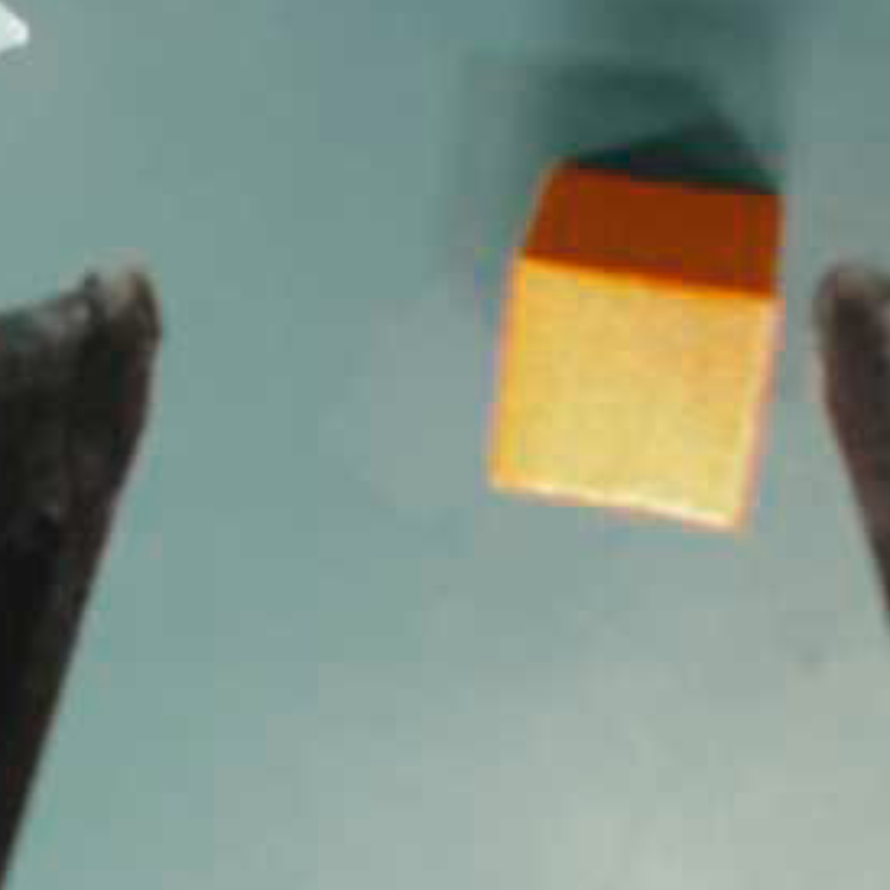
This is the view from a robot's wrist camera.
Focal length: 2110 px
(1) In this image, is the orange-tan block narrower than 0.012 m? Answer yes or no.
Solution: No.
